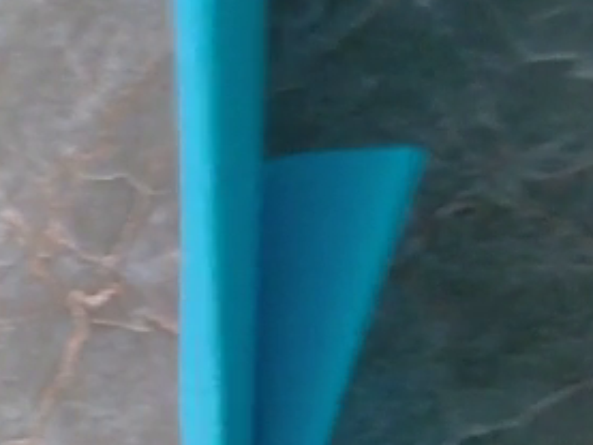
How much distance separates the camera from the point at (279, 206)? Answer: 12.4 centimeters
Looking at this photo, what's the depth of the point at (330, 84)? Answer: 12.3 centimeters
State how much farther from the camera the point at (120, 84) is than the point at (491, 324). Answer: 4.2 centimeters
Distance from the point at (279, 206) to the point at (330, 84)? Answer: 1.8 centimeters
How far is the point at (536, 264) away from the point at (491, 324)? Answer: 1.0 centimeters
